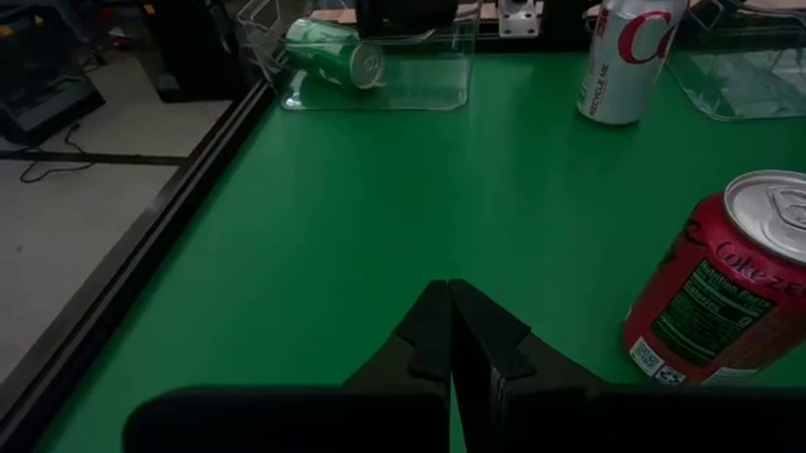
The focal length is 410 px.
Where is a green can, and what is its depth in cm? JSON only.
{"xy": [325, 48], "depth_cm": 45.7}
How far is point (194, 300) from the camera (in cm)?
31.7
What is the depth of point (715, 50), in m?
0.494
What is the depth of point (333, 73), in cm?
47.5
